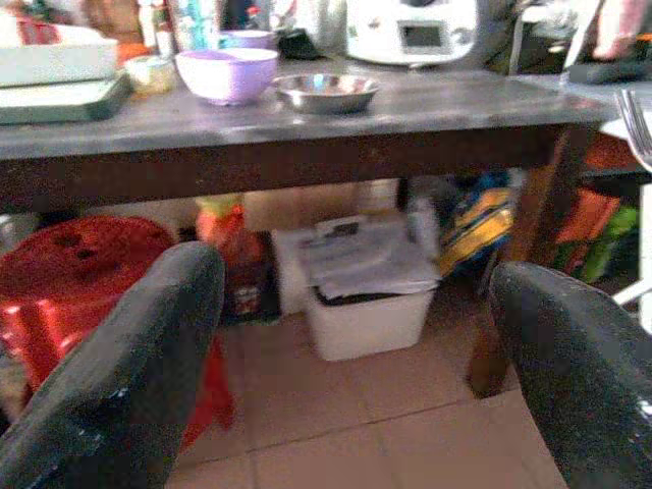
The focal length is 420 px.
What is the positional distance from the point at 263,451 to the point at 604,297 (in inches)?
36.83

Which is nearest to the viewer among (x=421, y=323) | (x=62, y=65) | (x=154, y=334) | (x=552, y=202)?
(x=154, y=334)

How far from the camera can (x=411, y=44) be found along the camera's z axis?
2.851ft

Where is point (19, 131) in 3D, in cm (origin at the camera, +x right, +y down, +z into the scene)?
(-34.5, -12.5, 45.7)

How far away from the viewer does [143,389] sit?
0.198 ft

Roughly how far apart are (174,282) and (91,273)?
0.696 meters

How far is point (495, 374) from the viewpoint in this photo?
0.954m

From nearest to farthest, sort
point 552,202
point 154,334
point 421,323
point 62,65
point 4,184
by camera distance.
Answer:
point 154,334, point 4,184, point 62,65, point 552,202, point 421,323

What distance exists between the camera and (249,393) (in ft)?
3.292

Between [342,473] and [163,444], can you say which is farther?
[342,473]

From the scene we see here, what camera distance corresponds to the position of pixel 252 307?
120.8 centimetres

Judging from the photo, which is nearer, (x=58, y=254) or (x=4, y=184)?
(x=4, y=184)

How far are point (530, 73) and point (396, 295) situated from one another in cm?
64.3

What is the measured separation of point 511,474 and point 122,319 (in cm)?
99.1

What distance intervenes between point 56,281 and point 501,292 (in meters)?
0.729

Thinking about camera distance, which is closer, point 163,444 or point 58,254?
point 163,444

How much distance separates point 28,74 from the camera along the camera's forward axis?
1.798 feet

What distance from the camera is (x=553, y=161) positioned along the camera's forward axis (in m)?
0.655

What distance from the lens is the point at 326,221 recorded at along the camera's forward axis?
3.550 ft

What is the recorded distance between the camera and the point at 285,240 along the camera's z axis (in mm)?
1068

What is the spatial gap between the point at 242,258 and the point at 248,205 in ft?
0.560

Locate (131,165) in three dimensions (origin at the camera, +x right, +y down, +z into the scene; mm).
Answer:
(-231, -92, 479)

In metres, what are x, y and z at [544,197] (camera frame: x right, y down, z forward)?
(0.361, -0.079, 0.690)
